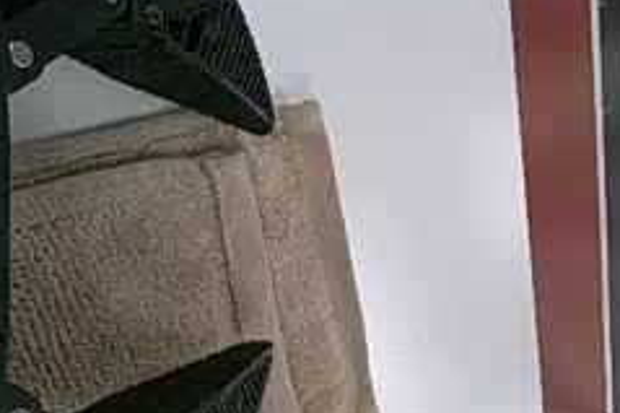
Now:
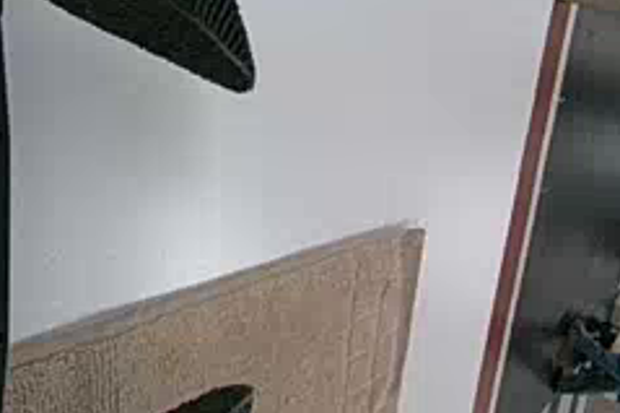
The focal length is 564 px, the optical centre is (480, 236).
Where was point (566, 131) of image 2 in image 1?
[615, 41]
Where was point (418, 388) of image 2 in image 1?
[424, 395]
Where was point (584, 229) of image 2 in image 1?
out of view
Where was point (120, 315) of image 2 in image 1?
out of view
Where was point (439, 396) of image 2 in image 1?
[472, 394]
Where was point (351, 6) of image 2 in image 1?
out of view
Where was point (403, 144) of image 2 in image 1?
out of view
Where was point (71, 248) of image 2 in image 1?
out of view
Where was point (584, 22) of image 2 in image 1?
out of view
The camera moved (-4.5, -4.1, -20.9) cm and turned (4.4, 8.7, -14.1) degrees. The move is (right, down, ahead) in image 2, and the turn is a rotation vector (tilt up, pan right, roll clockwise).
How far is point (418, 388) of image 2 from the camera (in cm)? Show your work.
Same point in image 1: (424, 395)
Lens distortion: small
With the camera's turn undone = (424, 395) rotated by (-4.4, -8.7, 14.1) degrees = (289, 418)
Shift in x = 289 - 418 = -129 px
Pixels from centre = 289 - 480 = -191 px
Depth = (focal length * move right - pixels from centre * move ahead) / shift = (564 * (-4.5) - (-191) * (-20.9)) / (-129) = (-2538 - 3991.9) / (-129) = -6529.9 / (-129) = 50.6 cm
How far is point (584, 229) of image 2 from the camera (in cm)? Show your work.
Same point in image 1: out of view, so can't triangulate
Estimated depth ≈ 443.7 cm
